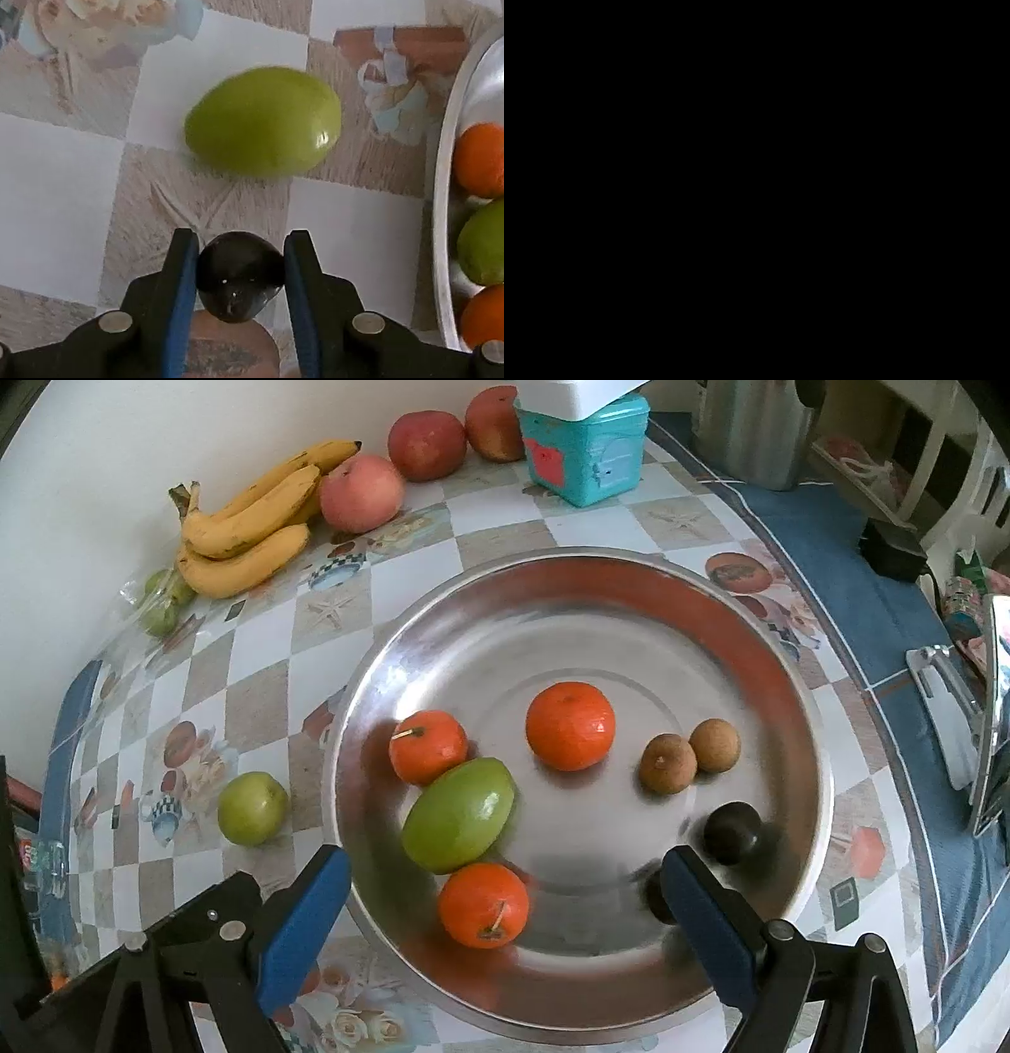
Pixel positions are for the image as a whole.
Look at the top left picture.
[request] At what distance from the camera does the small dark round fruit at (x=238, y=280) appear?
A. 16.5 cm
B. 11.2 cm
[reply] B.
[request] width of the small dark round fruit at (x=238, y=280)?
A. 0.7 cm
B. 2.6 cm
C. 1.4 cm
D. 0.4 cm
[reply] B.
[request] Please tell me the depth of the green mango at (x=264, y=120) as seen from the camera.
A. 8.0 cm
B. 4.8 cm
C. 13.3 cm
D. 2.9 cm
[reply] C.
